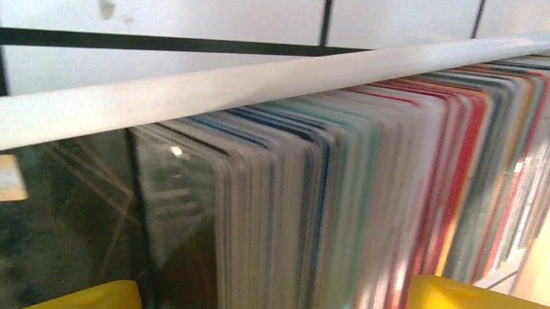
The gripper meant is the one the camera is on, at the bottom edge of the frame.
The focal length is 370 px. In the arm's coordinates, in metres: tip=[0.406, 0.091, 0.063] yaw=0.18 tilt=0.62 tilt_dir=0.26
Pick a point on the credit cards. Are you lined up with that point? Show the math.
Credit cards: pixel (357, 214)
Going straight down, the gripper lands at: (272, 296)
Offset right in the picture ≈ 0.019 m
Offset up in the picture ≈ 0.022 m
Picture right, in the arm's axes = (cos(yaw), sin(yaw)) = (cos(0.18), sin(0.18)) = (0.984, 0.179)
Picture up, in the arm's axes = (-sin(yaw), cos(yaw)) = (-0.179, 0.984)
Move = offset right × picture right + offset up × picture up = 0.019 × (0.984, 0.179) + 0.022 × (-0.179, 0.984) = (0.015, 0.025) m
Goal = tip + move = (0.406, 0.091) + (0.015, 0.025) = (0.421, 0.116) m
Distance to move = √(0.015² + 0.025²) = 0.029 m
Lined up (within 0.02 m)? 0.029 ≥ 0.02, so no
